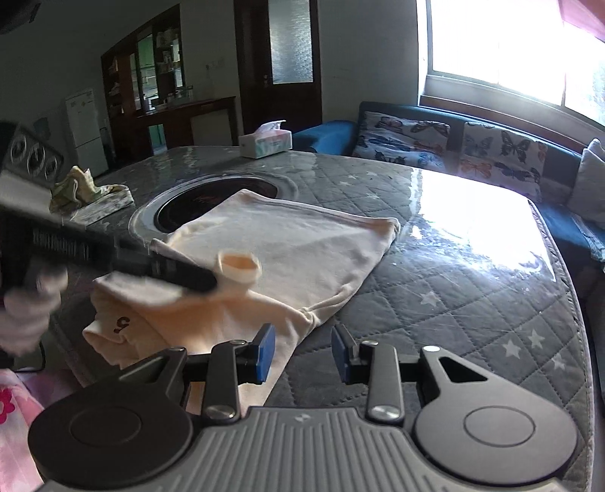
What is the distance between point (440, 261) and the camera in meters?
0.318

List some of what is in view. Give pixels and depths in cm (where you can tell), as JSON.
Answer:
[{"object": "cream shirt", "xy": [287, 257], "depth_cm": 32.7}, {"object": "round dark ring", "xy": [212, 204]}, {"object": "blue sofa", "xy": [325, 134], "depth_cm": 150.7}]

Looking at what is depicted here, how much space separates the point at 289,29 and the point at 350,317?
114.82 inches

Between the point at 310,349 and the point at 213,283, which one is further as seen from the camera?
the point at 310,349

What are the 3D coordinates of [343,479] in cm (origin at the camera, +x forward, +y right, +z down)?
(3.8, 0.7, 3.8)

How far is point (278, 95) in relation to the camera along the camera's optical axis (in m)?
2.368

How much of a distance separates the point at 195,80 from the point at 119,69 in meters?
1.995

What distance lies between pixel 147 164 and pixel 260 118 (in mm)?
2123

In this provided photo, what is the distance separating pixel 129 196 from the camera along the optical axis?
54.1cm

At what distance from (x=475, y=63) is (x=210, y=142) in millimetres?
2838

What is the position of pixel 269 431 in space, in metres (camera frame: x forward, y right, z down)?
(0.050, -0.007, 0.035)

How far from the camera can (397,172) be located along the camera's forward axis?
579mm

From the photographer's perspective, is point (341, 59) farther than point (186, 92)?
No

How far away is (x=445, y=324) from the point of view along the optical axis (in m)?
0.241

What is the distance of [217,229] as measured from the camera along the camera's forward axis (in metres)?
0.396

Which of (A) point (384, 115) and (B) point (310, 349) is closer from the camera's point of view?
(B) point (310, 349)

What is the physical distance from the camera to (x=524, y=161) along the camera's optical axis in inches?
50.81

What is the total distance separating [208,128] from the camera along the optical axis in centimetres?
265.8
